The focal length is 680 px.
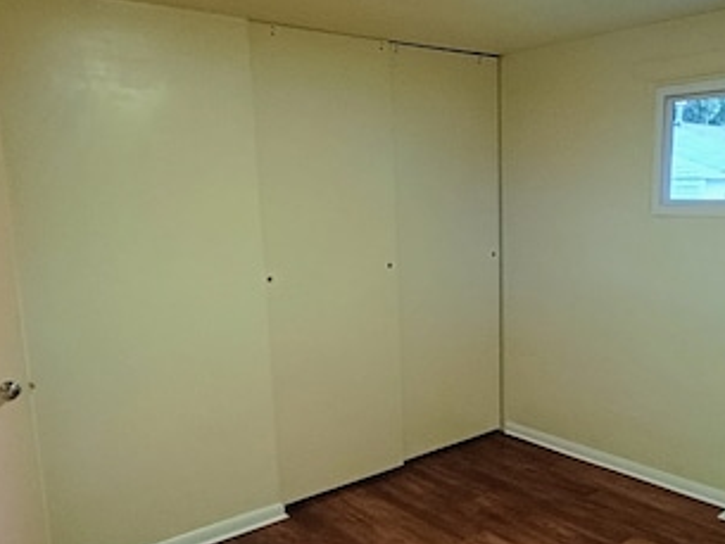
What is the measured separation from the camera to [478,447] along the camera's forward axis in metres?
4.18

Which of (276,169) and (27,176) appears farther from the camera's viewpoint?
(276,169)

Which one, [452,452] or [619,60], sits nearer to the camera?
[619,60]

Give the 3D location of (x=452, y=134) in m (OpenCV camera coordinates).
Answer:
(0.55, -0.81, 4.00)

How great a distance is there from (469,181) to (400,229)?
23.8 inches

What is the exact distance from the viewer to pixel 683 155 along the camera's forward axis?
130 inches

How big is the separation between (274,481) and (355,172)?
5.38 feet

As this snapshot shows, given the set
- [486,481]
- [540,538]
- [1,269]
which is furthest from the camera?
[486,481]

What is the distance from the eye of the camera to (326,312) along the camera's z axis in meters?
3.57

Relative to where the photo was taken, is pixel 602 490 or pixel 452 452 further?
pixel 452 452

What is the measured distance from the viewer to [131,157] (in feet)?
9.57

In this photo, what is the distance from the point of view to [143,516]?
304 cm

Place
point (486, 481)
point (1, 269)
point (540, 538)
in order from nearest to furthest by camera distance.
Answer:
point (1, 269) < point (540, 538) < point (486, 481)

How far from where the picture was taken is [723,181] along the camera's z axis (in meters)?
3.15

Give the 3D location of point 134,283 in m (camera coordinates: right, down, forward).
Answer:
(-0.94, 0.06, 2.96)

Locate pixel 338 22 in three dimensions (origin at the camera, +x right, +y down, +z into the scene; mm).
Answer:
(-94, -1163, 3251)

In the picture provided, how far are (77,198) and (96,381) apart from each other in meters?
0.75

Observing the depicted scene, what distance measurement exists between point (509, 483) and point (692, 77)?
2.29 metres

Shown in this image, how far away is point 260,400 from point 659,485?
2147 millimetres

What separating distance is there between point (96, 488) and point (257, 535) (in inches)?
30.9

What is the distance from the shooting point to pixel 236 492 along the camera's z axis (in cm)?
329

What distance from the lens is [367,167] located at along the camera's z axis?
366 cm

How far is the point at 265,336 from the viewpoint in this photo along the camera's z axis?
3.34 m
